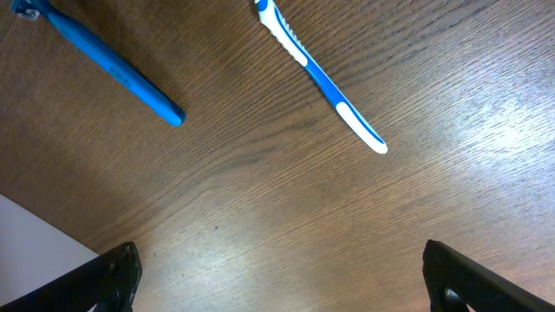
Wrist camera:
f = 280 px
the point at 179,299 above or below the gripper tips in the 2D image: below
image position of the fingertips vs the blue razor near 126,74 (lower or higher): lower
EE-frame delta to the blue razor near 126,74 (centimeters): left by 9.4, up by 4.5 and forward by 10.8
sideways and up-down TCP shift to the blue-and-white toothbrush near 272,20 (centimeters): left by 0.2 and up by 7.5
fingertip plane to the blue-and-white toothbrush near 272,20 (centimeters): 9.8
